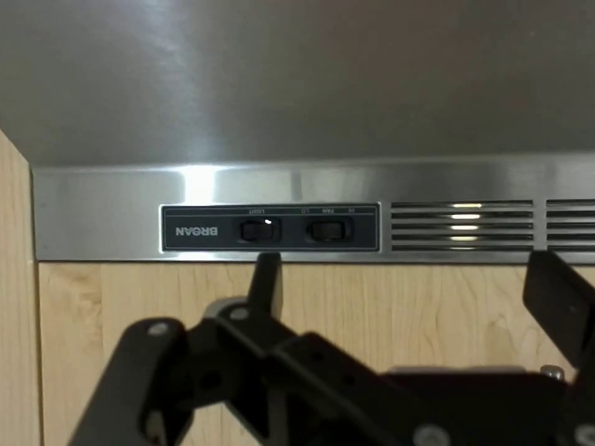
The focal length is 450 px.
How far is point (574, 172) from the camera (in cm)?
25.8
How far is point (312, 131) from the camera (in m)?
0.25
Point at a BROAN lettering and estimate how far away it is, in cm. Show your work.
Location: (196, 231)
Opposite edges: (175, 231), (217, 231)
Apparent size = 217 − 175 = 42 px
Physical size ≈ 2.9 cm
Depth = focal length × physical size ÷ apparent size = 450 × 2.9 ÷ 42 = 31.1 cm
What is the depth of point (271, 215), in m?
0.29
